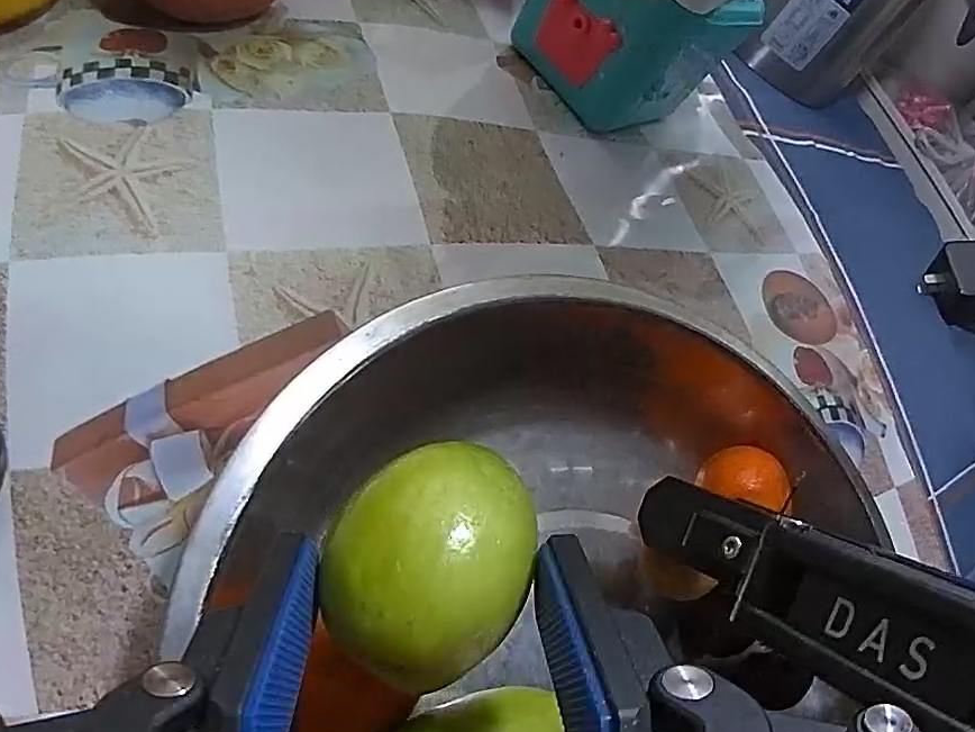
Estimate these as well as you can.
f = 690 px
**When the green fruit at [427, 567] is the comparison point, does the teal box at [621, 38] sit farther from the camera or closer to it?**
farther

**With the gripper camera view in mind, would the green fruit at [427, 567] be narrower than 7 centimeters?**
Yes.

**If the robot picked up the teal box at [621, 38] and carried it to the steel bowl at [408, 331], would that object end up farther from the camera or closer to it than where it started?**
closer

